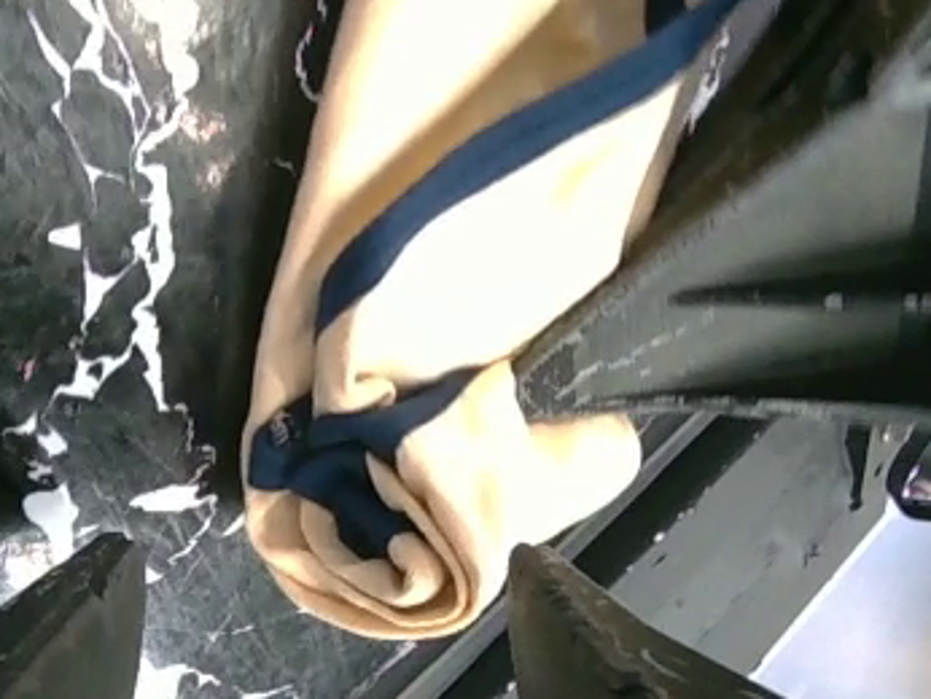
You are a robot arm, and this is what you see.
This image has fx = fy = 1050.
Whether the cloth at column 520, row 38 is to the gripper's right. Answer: yes
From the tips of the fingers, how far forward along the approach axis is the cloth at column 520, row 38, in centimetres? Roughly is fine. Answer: about 6 centimetres
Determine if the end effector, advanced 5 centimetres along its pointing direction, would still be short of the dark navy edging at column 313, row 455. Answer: no
